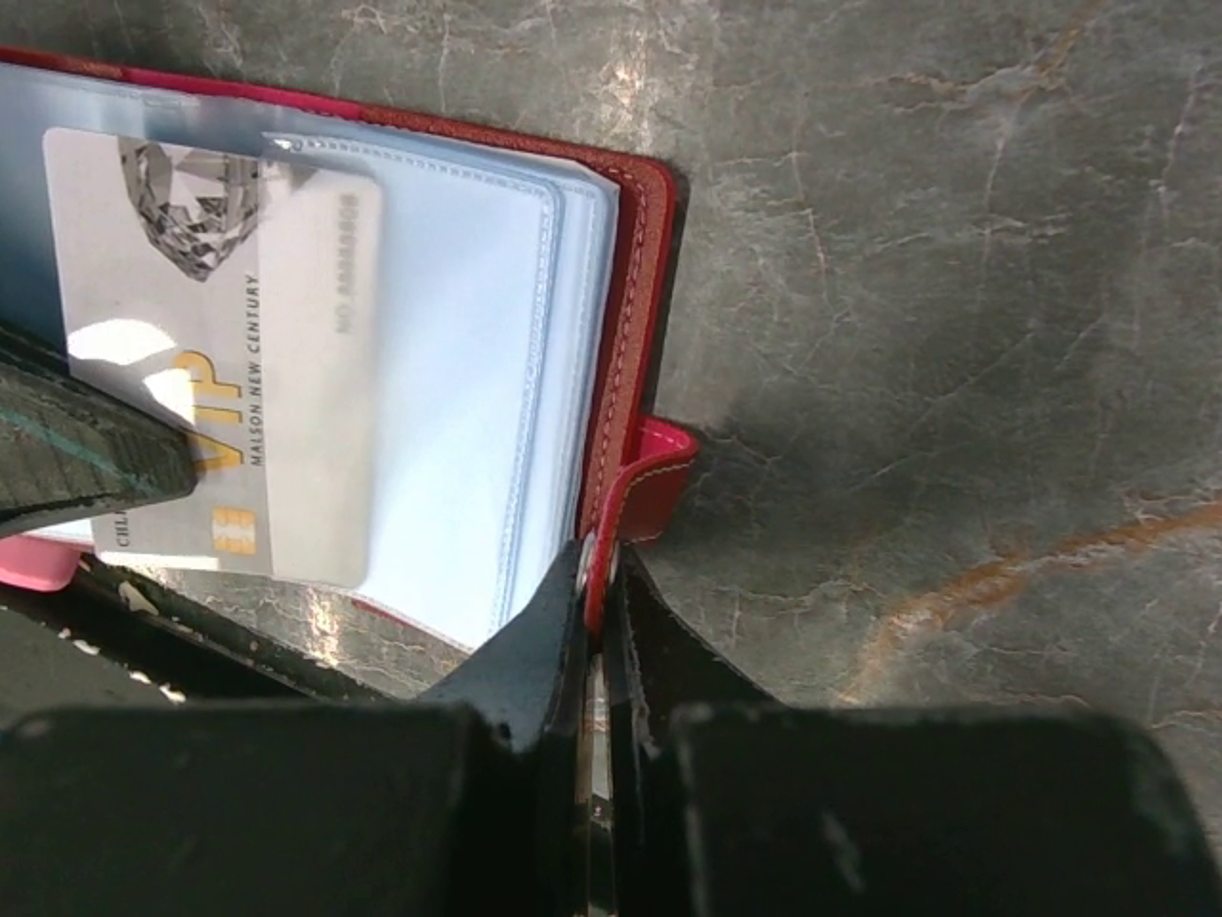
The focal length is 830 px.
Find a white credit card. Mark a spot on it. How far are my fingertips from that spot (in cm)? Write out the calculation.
Where the fingertips would meet: pixel (600, 556), depth ≈ 14.9 cm
White credit card: pixel (214, 243), depth ≈ 14.3 cm
Ahead = object depth - fingertip depth = 14.3 - 14.9 = -0.6 cm
Right of the fingertips ≈ -6.7 cm
Down from the fingertips ≈ -5.5 cm
Total distance = sqrt(ahead^2 + right^2 + down^2) = sqrt((-0.6)^2 + (-6.7)^2 + (-5.5)^2) = 8.7 cm
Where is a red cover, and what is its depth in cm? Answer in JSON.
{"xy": [642, 449], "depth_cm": 14.4}
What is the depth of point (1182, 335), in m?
0.109
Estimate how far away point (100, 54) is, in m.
0.159
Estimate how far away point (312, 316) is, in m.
0.148
